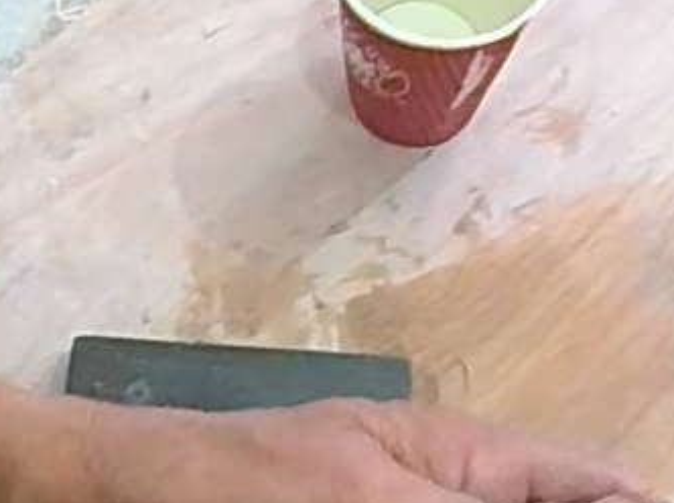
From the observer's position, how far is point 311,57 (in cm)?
57.8

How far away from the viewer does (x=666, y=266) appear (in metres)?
0.552

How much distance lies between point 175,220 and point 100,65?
0.091m

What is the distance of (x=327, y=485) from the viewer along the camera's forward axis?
0.878 ft

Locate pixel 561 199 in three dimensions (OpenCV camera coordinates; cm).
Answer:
(10.7, -2.5, 56.1)

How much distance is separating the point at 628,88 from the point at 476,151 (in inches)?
3.36

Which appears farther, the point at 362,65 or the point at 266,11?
the point at 266,11

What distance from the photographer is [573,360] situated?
53.4 cm

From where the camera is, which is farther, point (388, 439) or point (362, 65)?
point (362, 65)

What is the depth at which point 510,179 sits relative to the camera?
0.562m

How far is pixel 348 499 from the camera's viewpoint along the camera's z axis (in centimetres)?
26.4

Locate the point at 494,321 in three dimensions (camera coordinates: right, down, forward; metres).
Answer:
(0.072, 0.032, 0.537)

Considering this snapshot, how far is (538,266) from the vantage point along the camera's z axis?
54.9cm

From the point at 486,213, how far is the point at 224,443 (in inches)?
11.79

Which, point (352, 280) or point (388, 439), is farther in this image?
point (352, 280)

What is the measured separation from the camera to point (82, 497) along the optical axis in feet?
0.918

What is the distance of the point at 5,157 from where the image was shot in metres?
0.555

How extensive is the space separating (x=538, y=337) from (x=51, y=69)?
26.9 centimetres

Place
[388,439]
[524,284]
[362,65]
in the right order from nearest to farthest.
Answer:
[388,439] < [362,65] < [524,284]

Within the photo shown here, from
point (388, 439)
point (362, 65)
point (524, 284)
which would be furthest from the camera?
point (524, 284)

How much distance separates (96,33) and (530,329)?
260 mm

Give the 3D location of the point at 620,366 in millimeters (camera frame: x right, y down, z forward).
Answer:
(128, 52, 534)
